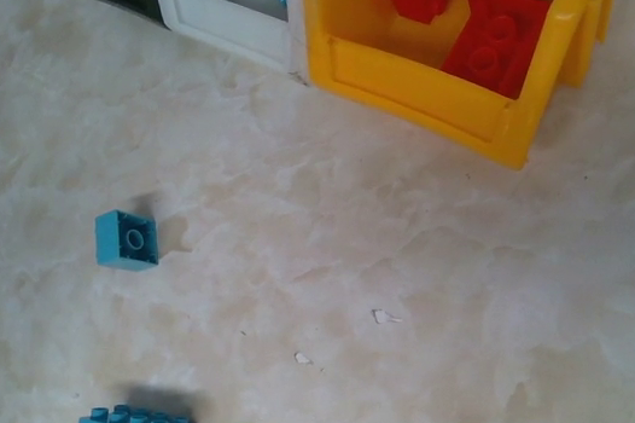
width of the blue lego near (127, 237)?
a. 7.3 cm b. 3.5 cm
Answer: b.
